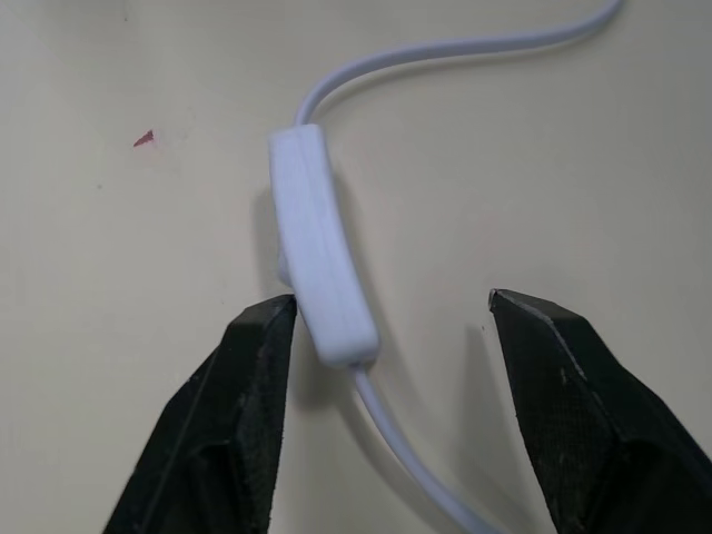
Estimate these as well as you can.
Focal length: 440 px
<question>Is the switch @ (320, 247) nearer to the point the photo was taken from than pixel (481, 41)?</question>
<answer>Yep.</answer>
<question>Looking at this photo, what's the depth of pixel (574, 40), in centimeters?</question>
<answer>15.6cm.</answer>
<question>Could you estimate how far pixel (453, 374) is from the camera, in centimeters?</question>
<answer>11.3cm.</answer>
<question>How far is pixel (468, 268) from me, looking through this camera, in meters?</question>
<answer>0.124m.</answer>
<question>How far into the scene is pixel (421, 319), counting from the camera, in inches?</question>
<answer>4.6in.</answer>
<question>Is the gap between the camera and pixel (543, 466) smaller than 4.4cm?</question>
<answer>Nope.</answer>
